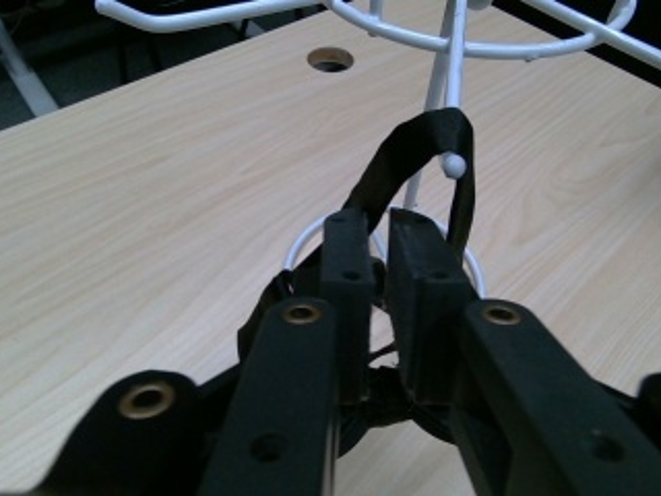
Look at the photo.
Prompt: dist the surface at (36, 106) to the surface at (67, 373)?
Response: 55.4 inches

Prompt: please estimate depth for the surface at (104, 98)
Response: 16.8 inches

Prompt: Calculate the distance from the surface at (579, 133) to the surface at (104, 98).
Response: 17.7 inches

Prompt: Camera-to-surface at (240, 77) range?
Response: 17.8 inches

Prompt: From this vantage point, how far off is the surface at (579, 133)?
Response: 16.4 inches

